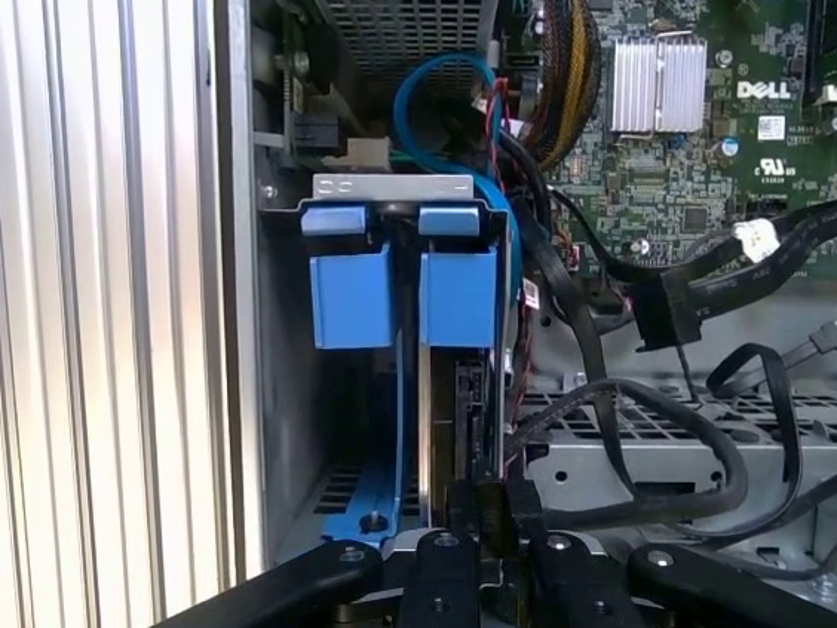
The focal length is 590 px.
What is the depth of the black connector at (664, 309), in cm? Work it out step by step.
True span ≈ 1.1 cm
Edge pixels: (635, 316), (693, 304)
Span in pixels = √((693 - 635)² + (316 - 304)²) = 59 px
Distance from the camera = focal length · true span / span in pixels = 590 · 1.1 / 59 = 11.0 cm
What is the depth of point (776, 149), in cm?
28.8
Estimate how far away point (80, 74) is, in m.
0.31
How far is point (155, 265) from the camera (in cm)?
32.2
